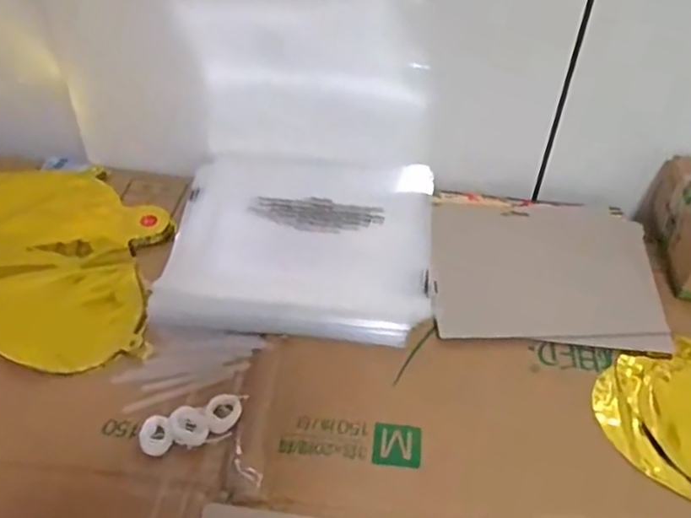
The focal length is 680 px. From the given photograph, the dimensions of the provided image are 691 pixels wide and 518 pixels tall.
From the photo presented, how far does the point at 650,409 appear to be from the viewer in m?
0.50

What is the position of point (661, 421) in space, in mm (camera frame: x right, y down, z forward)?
(235, 121, 493)

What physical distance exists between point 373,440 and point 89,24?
450 mm

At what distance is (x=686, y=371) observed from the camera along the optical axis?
524mm

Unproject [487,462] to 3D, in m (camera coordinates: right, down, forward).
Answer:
(0.099, 0.143, 0.469)

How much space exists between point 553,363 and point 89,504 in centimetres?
35.0

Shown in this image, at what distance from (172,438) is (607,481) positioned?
0.30 m

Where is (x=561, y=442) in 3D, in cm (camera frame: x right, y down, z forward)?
(15.6, 13.3, 48.2)

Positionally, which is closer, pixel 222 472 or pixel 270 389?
pixel 222 472

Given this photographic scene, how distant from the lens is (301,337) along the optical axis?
540 millimetres

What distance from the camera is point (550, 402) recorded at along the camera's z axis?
1.663 feet

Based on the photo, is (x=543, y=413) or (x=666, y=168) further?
(x=666, y=168)

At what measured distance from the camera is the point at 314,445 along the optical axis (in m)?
0.47

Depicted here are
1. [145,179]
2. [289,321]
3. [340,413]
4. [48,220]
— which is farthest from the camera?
[145,179]

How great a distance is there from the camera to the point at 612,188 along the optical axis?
29.76 inches

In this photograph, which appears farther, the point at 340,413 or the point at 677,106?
the point at 677,106

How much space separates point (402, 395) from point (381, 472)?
0.07 metres

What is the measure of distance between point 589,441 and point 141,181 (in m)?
0.48

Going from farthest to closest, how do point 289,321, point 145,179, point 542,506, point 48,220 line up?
point 145,179 > point 48,220 > point 289,321 > point 542,506

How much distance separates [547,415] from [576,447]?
0.104 ft

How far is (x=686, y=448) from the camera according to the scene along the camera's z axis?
0.47m

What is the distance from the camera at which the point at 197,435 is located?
0.47m

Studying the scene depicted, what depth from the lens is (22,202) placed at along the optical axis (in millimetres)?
642
